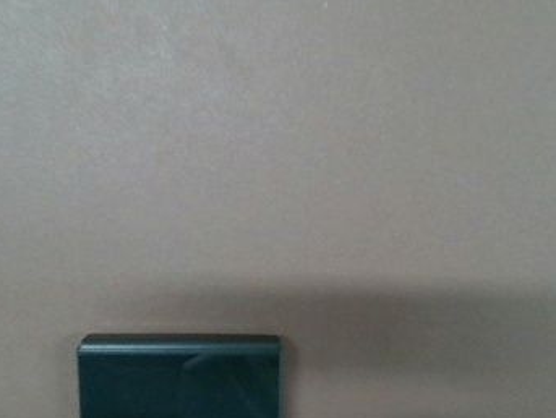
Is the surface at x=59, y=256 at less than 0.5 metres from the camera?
Yes.
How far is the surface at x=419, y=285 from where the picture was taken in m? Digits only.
0.234
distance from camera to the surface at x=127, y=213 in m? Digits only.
0.229
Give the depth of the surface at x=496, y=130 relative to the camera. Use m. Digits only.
0.233
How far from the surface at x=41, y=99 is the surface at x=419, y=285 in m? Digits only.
0.155
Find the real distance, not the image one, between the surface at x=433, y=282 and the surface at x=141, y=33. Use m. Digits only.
0.140
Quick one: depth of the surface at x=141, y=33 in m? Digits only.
0.227
